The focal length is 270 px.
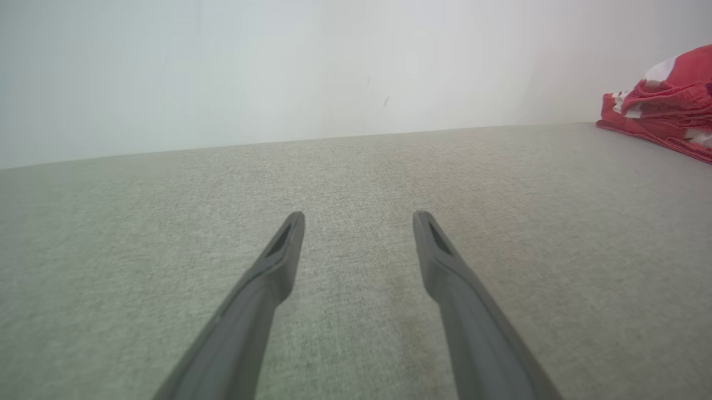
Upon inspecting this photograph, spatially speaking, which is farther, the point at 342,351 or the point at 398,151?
the point at 398,151

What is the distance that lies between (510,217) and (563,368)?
9.7 centimetres

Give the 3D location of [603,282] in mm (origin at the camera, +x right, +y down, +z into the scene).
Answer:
(131, 37, 137)

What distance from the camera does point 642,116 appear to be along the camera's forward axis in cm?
34.7

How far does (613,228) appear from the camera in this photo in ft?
0.57

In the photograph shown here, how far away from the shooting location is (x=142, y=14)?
343 millimetres

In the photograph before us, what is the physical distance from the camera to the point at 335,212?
176mm

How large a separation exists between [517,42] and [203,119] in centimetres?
58.4

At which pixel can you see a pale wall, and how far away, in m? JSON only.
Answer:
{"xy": [334, 73], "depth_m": 0.449}

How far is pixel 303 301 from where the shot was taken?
12.2 centimetres

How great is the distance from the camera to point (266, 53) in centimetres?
40.8

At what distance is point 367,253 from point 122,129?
18.84 inches

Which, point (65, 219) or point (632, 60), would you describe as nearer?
point (65, 219)

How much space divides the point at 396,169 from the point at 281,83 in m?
0.31

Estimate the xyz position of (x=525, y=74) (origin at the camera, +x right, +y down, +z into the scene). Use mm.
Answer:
(346, -283, 535)

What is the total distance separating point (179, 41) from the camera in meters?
0.37

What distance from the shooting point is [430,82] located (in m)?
0.50

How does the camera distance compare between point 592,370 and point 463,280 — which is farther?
point 592,370
